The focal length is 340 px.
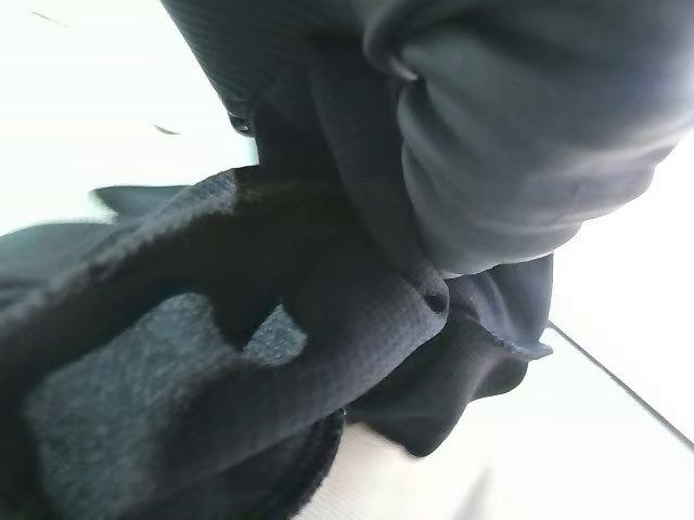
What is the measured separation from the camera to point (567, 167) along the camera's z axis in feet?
0.22

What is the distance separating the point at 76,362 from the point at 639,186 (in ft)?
0.45

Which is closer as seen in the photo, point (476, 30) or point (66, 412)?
point (476, 30)

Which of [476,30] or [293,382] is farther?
[293,382]

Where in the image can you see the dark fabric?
[325, 271]

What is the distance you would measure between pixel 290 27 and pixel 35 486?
0.10 m

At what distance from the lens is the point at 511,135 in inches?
2.45

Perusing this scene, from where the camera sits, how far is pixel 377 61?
62 millimetres

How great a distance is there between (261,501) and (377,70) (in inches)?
3.92

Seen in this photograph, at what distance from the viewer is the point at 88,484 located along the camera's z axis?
70 mm

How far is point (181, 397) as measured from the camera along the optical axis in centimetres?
7.2

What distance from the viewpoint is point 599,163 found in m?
0.07

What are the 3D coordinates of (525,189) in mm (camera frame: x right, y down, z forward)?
(36, -19, 73)

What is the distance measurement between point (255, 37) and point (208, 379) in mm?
68

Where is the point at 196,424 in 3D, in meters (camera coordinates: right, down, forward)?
(-0.033, 0.030, 0.070)

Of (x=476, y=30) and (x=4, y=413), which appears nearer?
(x=476, y=30)

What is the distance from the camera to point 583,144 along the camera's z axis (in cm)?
6.1

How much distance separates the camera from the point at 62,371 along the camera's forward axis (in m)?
0.08
